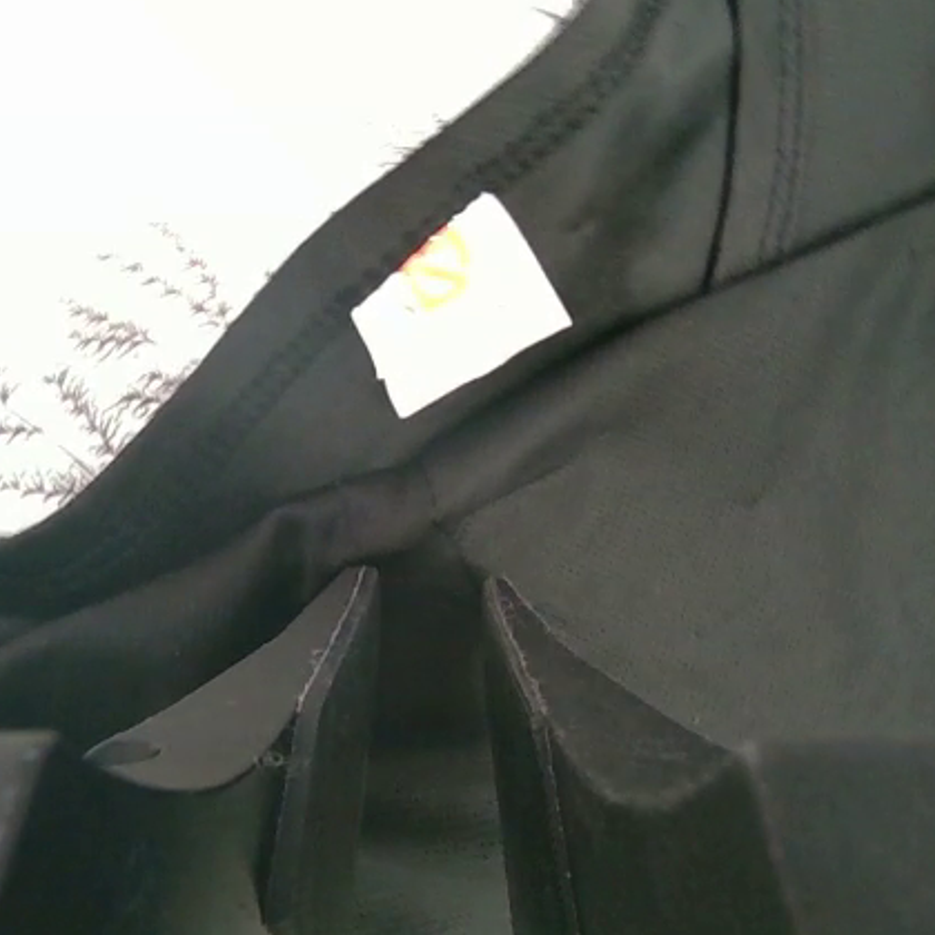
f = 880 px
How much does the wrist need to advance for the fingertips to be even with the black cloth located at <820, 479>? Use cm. Approx. 3.2cm
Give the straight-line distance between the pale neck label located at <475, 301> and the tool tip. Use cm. Approx. 5.1cm
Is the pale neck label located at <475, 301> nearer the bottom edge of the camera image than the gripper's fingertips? No
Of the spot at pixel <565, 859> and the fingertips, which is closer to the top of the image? The fingertips
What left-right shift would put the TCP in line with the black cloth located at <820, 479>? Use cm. 8.0cm right
